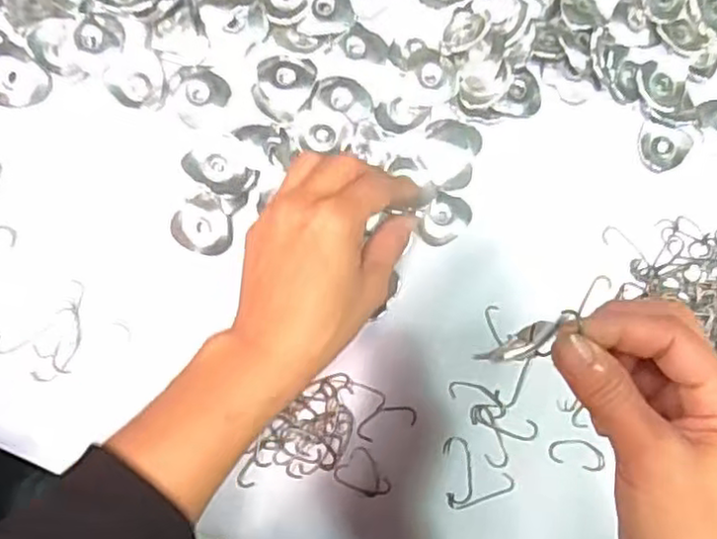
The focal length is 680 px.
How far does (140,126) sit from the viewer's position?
18.27 inches

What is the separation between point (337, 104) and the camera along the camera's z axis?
0.461 metres

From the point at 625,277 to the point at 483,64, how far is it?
162 mm

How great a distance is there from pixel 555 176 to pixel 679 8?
13.6cm

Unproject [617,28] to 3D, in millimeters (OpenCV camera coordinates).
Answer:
(174, -155, 466)

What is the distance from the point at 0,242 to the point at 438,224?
0.262m

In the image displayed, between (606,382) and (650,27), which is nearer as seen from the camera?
(606,382)

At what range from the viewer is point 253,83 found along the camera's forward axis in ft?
1.530

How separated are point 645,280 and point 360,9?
250mm

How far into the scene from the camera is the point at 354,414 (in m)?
0.431

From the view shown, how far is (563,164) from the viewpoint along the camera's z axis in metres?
0.457

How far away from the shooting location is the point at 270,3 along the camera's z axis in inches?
18.57

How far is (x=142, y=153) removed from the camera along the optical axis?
461mm

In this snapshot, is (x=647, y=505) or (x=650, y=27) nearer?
(x=647, y=505)

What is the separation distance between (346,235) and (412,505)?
0.188 m

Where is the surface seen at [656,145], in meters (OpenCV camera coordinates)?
(0.201, -0.081, 0.454)

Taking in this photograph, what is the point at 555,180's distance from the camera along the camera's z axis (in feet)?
1.492

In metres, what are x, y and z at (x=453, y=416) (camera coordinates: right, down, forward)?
(0.063, 0.096, 0.428)

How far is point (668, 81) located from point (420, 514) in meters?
0.326

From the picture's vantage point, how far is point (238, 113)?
465 millimetres
